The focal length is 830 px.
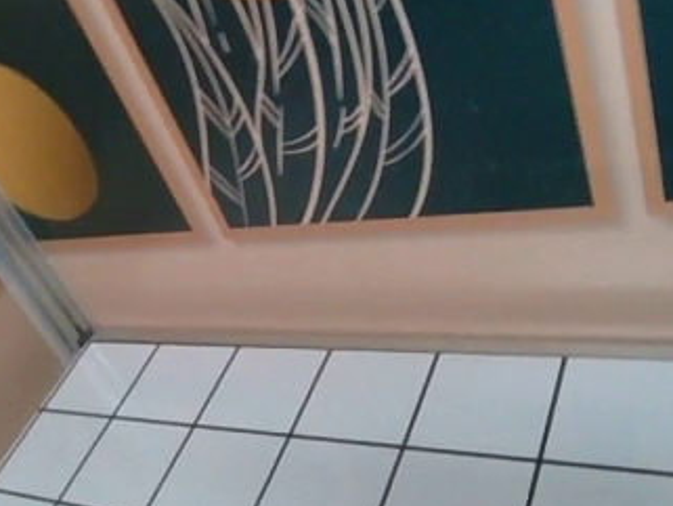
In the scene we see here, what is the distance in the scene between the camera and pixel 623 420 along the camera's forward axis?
23.30 inches

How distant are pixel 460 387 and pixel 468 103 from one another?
219 mm

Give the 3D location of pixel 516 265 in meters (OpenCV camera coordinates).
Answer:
(0.135, 0.011, 0.659)

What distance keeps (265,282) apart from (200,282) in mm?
76

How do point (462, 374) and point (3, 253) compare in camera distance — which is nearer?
point (462, 374)

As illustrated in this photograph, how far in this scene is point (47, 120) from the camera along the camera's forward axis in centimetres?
73.7

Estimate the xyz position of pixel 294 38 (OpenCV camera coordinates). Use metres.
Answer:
(-0.031, -0.150, 0.595)

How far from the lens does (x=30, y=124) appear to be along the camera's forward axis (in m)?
0.75

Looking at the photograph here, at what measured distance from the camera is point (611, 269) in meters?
0.63

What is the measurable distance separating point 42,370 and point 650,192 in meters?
0.66

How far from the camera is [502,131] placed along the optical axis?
0.59 m

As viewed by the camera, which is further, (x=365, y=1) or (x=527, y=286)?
(x=527, y=286)

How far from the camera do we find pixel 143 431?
2.429 feet

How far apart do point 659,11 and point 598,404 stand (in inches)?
10.37

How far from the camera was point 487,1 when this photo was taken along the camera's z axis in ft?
1.75

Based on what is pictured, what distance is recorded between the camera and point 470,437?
62.0 cm

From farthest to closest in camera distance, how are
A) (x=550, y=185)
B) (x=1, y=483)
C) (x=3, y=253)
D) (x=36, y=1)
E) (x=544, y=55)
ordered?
(x=3, y=253)
(x=1, y=483)
(x=36, y=1)
(x=550, y=185)
(x=544, y=55)

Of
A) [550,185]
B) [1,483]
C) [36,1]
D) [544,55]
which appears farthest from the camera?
[1,483]

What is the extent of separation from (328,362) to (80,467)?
24.7 cm

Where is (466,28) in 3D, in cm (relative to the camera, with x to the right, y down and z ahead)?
(7.9, -14.0, 54.8)

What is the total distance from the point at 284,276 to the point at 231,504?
8.62 inches

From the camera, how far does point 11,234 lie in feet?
2.79

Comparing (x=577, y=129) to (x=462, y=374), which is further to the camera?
(x=462, y=374)
